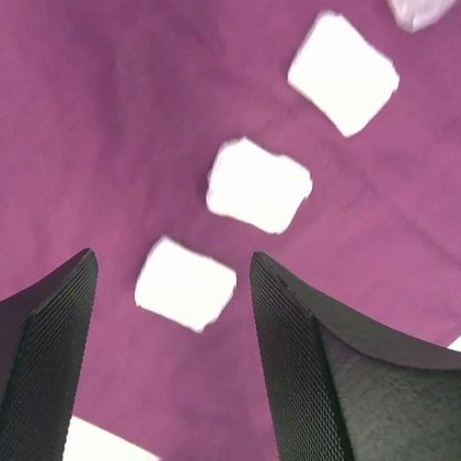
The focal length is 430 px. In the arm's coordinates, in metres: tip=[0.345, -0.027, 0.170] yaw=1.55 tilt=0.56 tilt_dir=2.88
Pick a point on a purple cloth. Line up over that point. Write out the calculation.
Purple cloth: at (33, 94)
Going straight down, the gripper lands at: (140, 159)
Gap right in the image ≈ -0.069 m
Gap up in the image ≈ 0.046 m
Image right, in the arm's axes = (cos(yaw), sin(yaw)) = (cos(1.55), sin(1.55)) = (0.021, 1.000)
Image up, in the arm's axes = (-sin(yaw), cos(yaw)) = (-1.000, 0.021)
Move = gap right × image right + gap up × image up = -0.069 × (0.021, 1.000) + 0.046 × (-1.000, 0.021) = (-0.047, -0.068) m
New position = tip + move = (0.345, -0.027) + (-0.047, -0.068) = (0.298, -0.095) m
Length of the move = √((-0.047)² + (-0.068)²) = 0.083 m
Lined up to begin with (within 0.02 m)? 0.083 ≥ 0.02, so no
